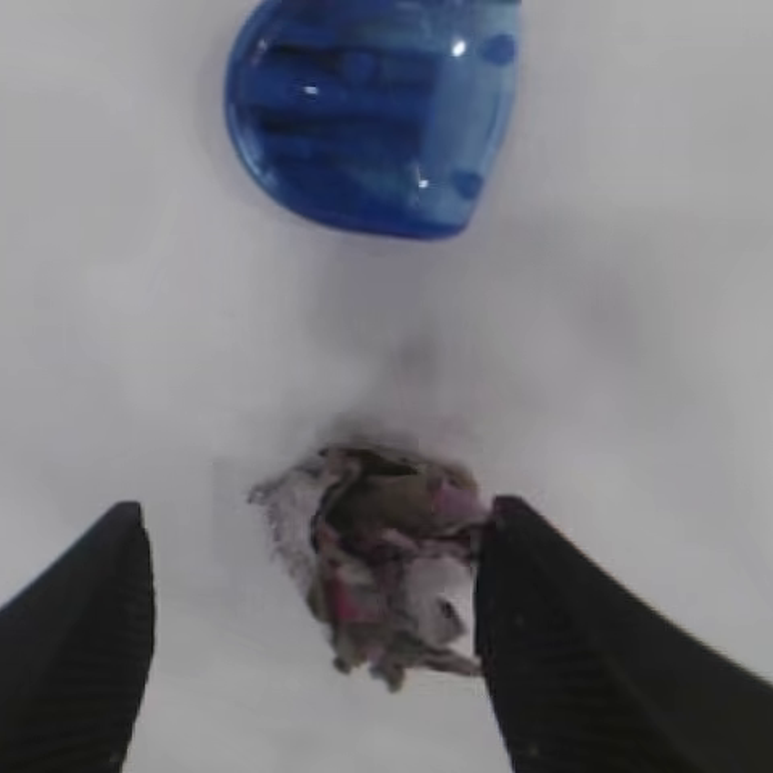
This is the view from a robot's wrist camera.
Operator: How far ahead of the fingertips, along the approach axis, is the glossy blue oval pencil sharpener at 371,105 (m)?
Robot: about 0.013 metres
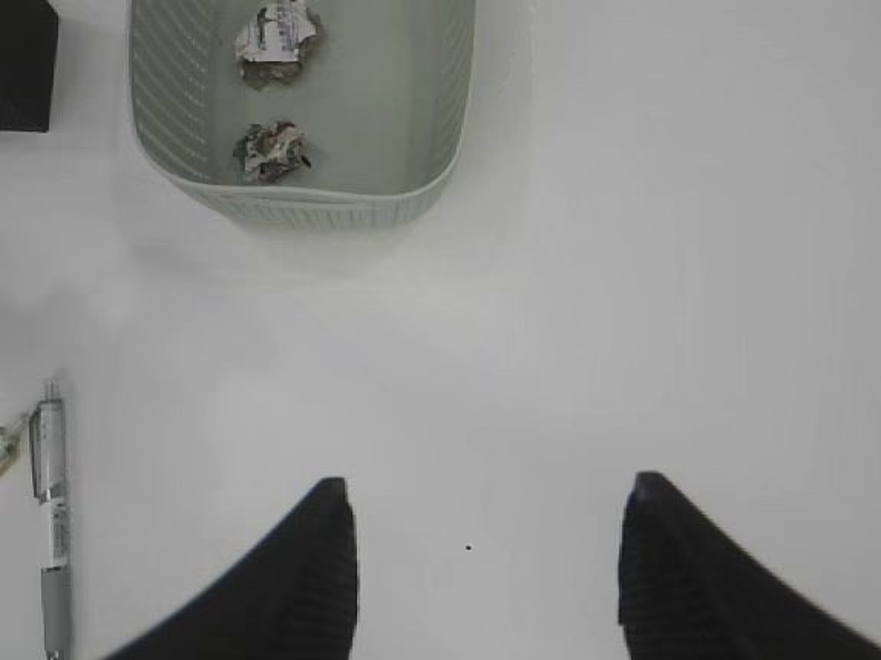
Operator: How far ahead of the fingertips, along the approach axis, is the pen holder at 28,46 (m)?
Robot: about 0.335 metres
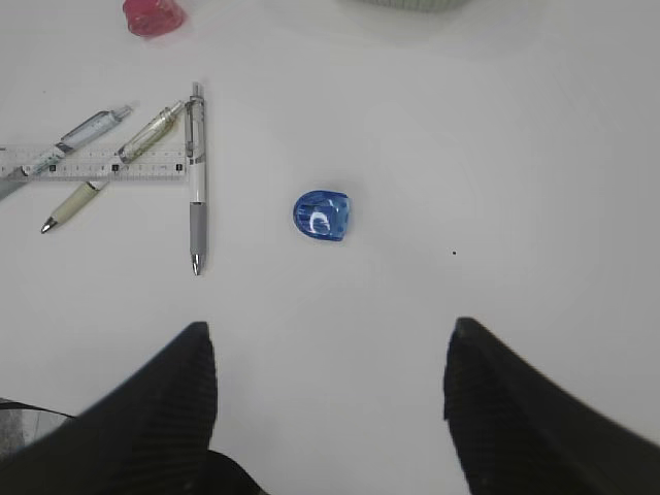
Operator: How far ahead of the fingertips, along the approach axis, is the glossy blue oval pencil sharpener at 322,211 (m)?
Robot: about 0.243 metres
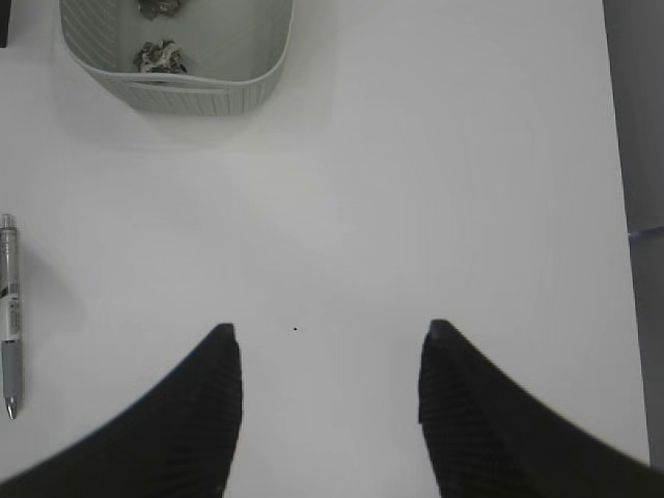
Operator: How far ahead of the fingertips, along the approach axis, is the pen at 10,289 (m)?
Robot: about 0.235 metres
